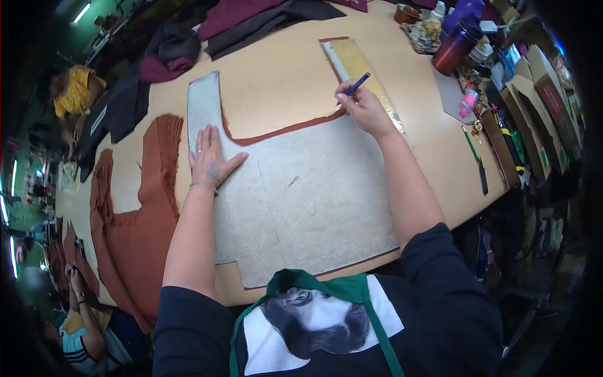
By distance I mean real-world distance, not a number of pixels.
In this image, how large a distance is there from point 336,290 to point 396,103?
391 millimetres

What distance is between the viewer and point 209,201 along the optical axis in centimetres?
32.2

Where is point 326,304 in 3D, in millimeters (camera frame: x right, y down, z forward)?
(35, 143, 215)

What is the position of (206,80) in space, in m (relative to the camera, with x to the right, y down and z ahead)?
(-0.245, -0.293, 0.400)

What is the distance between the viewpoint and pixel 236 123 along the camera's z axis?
1.252ft

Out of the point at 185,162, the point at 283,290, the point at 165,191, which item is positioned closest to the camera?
the point at 283,290

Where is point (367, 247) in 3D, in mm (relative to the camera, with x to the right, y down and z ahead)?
(125, 103, 334)

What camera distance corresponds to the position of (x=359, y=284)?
231 mm

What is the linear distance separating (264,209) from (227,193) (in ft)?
0.274

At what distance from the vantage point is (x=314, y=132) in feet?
1.207

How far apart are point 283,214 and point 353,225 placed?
0.433ft

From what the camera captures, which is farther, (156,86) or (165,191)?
(156,86)

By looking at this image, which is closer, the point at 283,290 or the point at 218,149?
the point at 283,290

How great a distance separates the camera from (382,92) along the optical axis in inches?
14.46

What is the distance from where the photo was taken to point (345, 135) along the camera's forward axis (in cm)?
36.3

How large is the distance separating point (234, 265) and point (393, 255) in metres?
0.312

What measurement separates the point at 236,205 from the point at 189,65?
1.406ft

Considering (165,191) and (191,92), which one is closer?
(165,191)

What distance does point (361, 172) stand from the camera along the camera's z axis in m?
0.354

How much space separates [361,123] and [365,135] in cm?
9.0

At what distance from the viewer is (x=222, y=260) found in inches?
13.94

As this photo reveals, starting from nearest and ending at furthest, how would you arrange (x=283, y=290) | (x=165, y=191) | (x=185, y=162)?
1. (x=283, y=290)
2. (x=165, y=191)
3. (x=185, y=162)

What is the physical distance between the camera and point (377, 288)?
0.680 ft
